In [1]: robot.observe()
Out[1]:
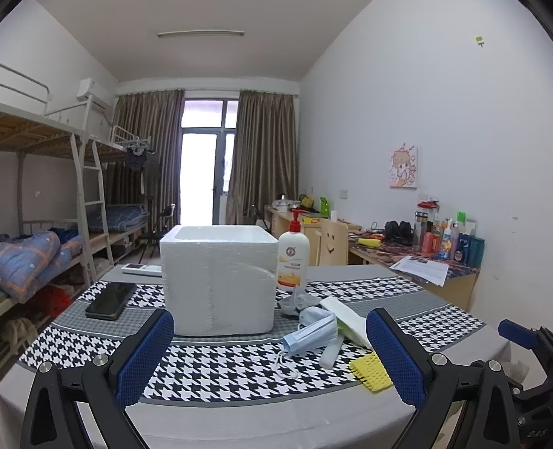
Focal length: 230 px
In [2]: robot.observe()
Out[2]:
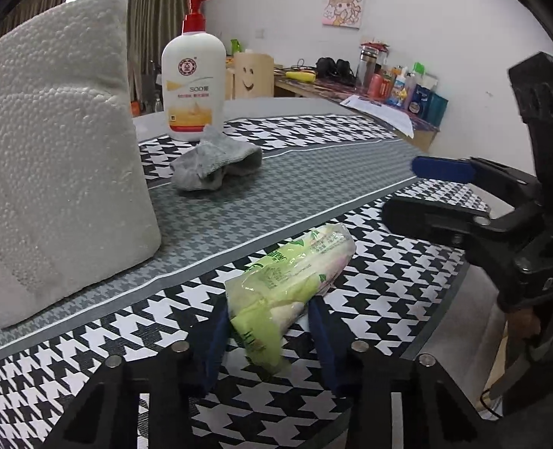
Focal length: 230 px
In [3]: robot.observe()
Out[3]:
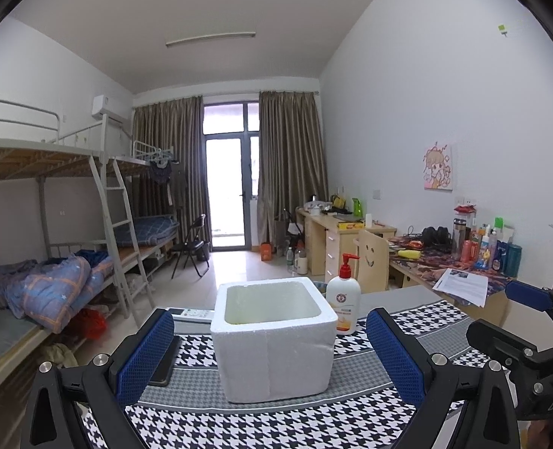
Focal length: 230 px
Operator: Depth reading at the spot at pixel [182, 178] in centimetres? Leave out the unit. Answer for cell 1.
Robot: 367
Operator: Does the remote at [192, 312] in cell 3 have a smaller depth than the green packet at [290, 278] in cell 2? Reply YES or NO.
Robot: NO
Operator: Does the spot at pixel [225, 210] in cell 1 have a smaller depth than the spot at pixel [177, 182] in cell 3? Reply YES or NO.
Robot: NO
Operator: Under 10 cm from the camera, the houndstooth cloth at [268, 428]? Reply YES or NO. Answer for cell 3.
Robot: NO
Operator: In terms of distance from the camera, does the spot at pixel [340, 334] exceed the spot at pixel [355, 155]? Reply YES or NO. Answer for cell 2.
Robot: NO
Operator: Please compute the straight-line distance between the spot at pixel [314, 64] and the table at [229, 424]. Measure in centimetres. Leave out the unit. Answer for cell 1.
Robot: 405
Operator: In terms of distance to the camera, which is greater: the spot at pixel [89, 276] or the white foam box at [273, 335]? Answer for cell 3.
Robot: spot at pixel [89, 276]
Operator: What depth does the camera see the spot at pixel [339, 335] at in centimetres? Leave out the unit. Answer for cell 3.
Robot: 49
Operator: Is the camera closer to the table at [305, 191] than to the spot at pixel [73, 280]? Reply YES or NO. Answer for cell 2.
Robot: NO
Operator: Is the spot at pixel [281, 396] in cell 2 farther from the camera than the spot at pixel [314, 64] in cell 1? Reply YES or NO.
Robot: NO
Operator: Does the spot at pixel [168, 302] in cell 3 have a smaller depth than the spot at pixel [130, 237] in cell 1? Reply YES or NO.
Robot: YES
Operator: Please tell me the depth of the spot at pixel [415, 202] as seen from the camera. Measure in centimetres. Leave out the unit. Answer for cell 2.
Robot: 9
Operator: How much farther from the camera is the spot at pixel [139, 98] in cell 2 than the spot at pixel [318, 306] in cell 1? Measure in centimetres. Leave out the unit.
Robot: 196
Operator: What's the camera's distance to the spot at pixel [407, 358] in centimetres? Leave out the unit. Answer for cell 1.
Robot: 7
